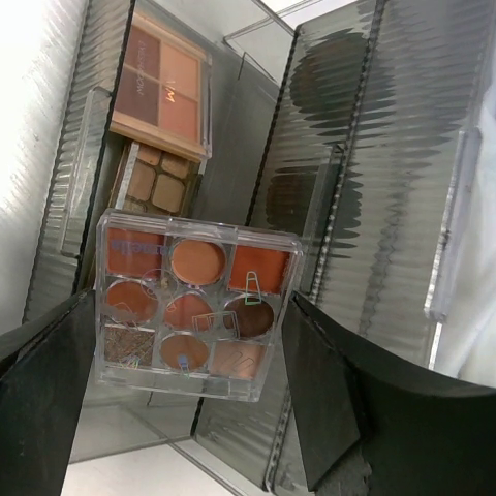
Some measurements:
How close are the fingertips to the small square multicolour palette at pixel 193,293, distance-wise?
=> 0.5 inches.
